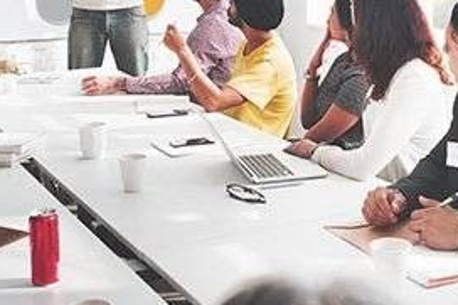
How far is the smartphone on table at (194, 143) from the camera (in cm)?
352.7
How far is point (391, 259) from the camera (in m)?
2.068
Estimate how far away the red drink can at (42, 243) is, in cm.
211.7
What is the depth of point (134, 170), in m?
2.852
